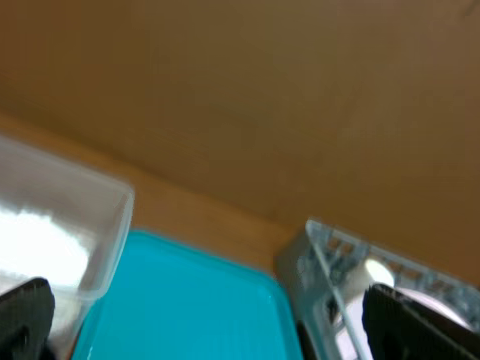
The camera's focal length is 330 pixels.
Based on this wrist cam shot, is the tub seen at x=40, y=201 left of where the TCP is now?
Yes.
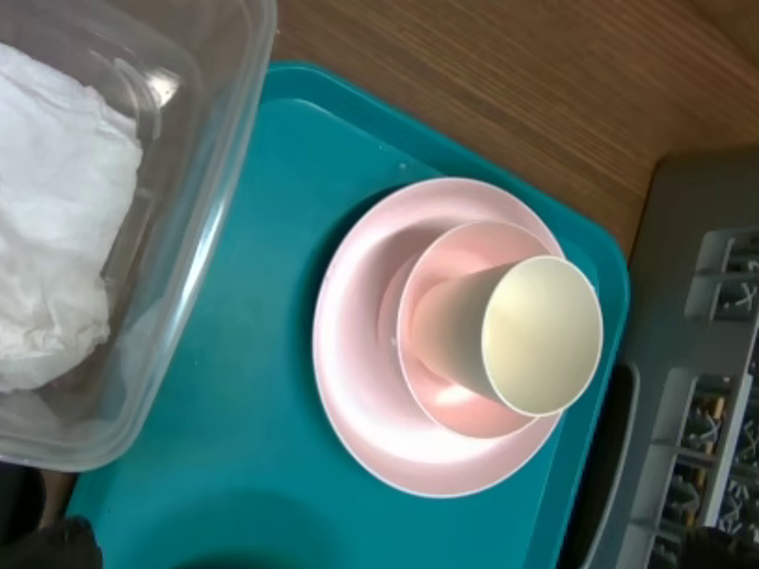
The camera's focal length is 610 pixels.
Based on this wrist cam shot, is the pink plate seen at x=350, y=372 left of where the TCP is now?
Yes.
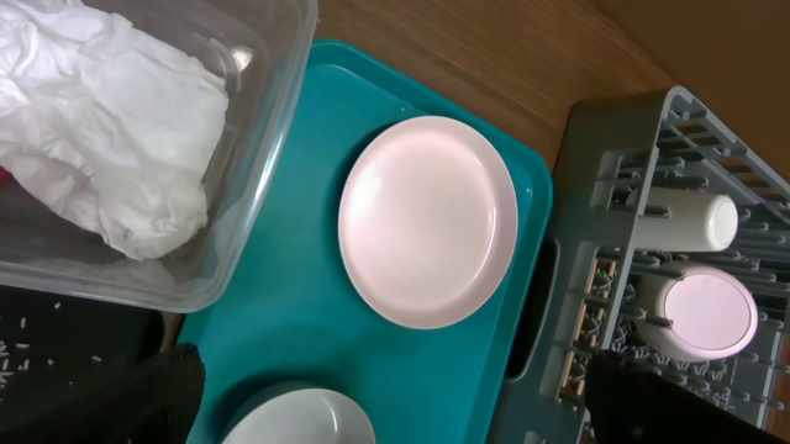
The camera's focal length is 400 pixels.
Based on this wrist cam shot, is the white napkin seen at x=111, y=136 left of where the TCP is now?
Yes.
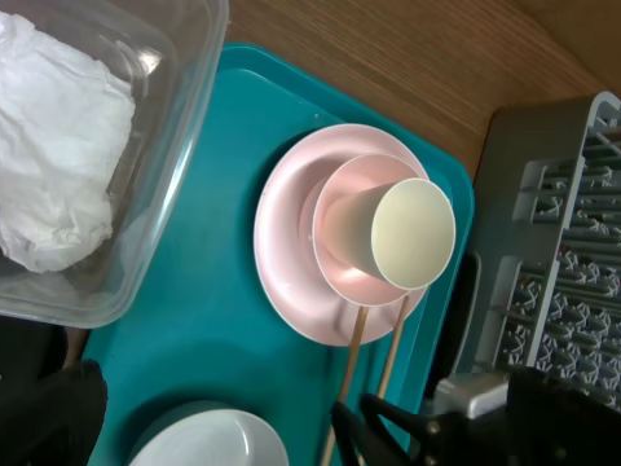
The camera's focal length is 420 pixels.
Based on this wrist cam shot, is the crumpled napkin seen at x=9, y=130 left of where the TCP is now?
Yes.
